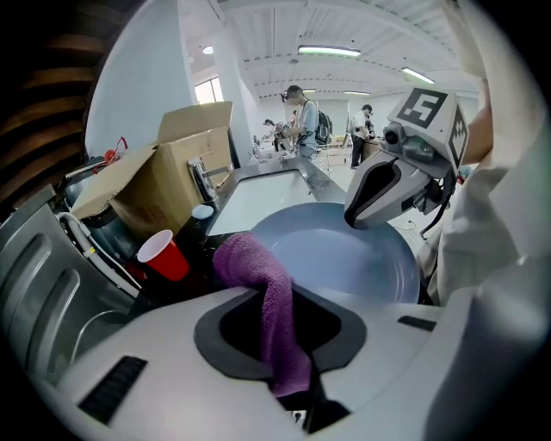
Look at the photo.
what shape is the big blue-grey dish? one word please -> round
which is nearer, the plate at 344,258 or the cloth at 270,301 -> cloth
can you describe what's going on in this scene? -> a gripper is holding a purple cloth near a big round dish, with another gripper on the right side. there's an open cardboard box and a cup on the left. a few people are standing in the background of a bright white room.
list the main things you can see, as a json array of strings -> ["purple cloth", "blue-grey round dish", "red cup", "cardboard box", "grippers", "people", "ceiling lights"]
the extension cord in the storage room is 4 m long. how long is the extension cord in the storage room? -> the extension cord is 4 m long.
